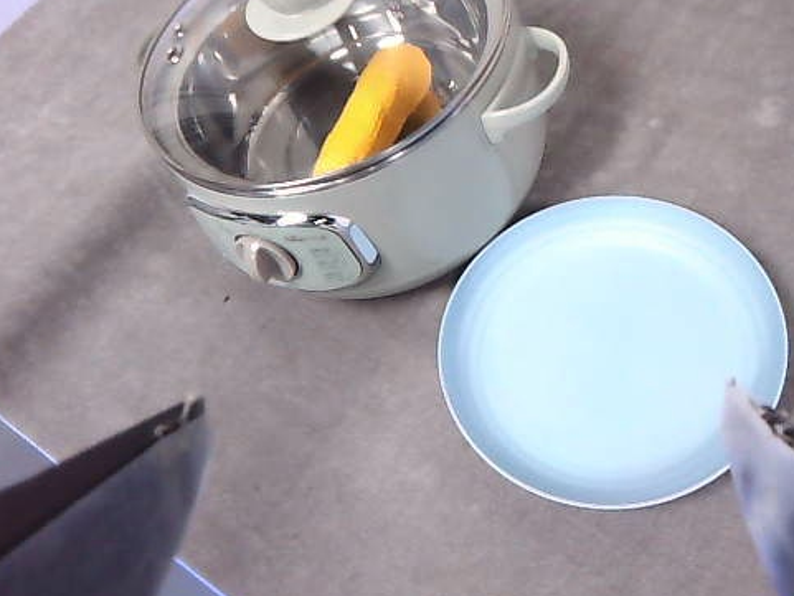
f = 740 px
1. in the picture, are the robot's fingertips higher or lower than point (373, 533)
higher
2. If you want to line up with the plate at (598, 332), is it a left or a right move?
right
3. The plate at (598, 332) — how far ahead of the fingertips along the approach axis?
11.6 inches
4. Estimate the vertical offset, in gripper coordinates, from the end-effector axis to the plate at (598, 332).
4.9 inches down
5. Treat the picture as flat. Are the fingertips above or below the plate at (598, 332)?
below
